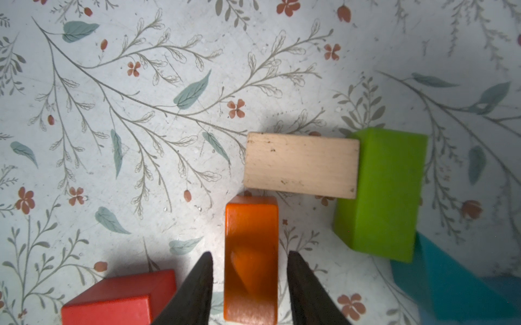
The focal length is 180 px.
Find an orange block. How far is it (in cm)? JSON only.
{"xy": [251, 222], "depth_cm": 9.9}
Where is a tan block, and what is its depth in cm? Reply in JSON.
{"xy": [300, 164], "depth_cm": 9.8}
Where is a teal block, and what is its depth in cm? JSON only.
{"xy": [451, 281], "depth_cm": 8.7}
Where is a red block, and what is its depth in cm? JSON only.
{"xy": [121, 298], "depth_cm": 10.5}
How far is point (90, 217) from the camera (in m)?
0.139
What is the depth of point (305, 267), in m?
0.081
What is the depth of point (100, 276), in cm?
13.6
